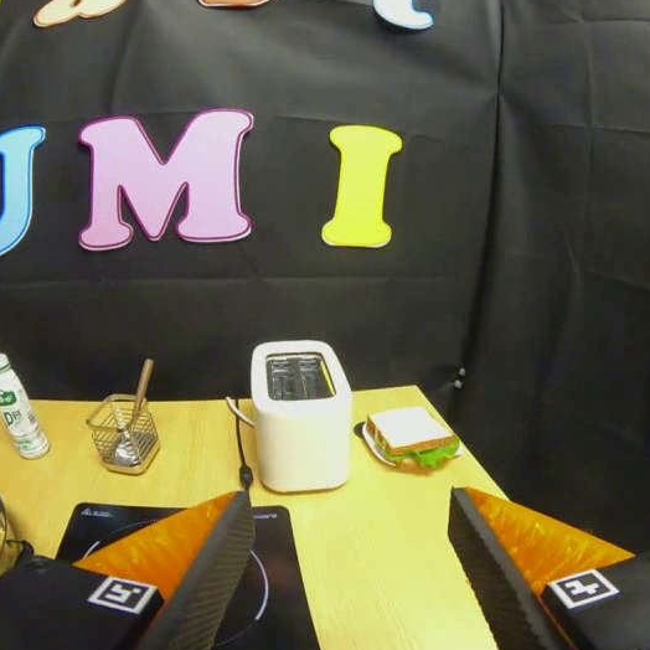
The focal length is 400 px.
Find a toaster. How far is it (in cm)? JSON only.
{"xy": [299, 377], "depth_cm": 54.0}
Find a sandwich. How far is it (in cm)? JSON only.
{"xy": [409, 437], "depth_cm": 55.5}
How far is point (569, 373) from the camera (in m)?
0.815
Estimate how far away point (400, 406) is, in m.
0.730
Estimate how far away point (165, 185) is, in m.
0.726
